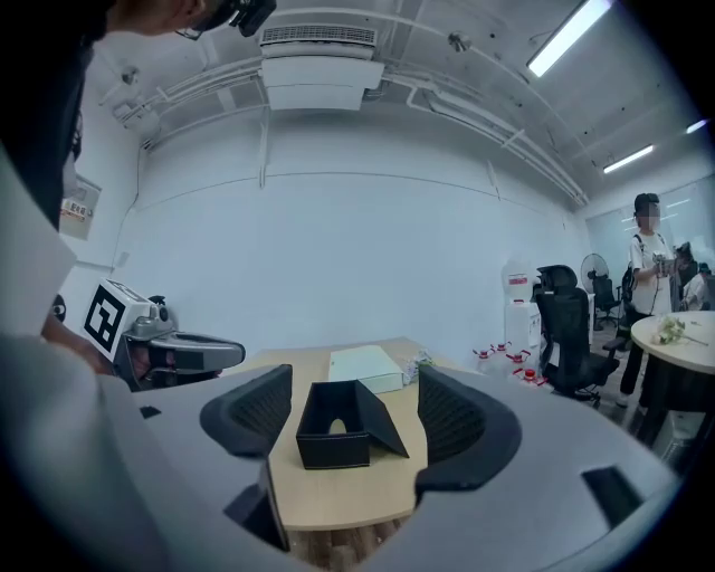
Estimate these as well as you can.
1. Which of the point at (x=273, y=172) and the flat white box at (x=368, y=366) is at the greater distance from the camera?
The point at (x=273, y=172).
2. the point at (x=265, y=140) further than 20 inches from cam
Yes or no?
Yes.
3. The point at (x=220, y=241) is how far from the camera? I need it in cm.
108.3 centimeters.
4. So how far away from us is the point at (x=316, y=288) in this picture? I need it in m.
1.163 meters.
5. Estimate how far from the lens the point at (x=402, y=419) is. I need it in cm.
35.2 centimeters.
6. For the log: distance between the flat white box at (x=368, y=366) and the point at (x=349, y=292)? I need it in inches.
26.7 inches.
